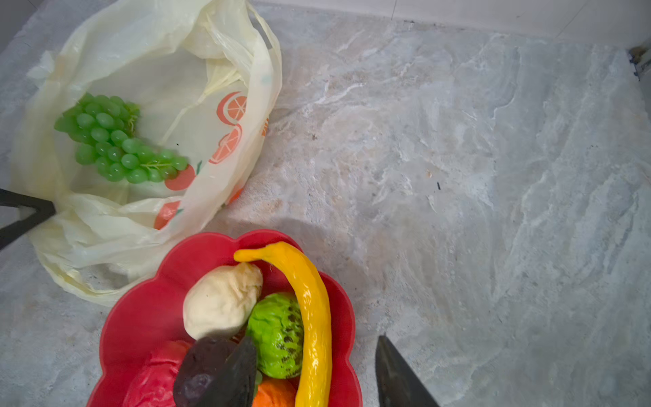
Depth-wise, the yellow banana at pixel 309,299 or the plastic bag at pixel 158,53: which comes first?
The closer one is the yellow banana.
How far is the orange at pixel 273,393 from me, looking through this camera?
I'd say 0.205 m.
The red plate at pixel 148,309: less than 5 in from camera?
Nope
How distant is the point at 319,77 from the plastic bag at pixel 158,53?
Best guess: 0.233 m.
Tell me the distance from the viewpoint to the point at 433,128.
I'd estimate 0.357 m.
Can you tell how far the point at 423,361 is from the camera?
That's 0.257 m.
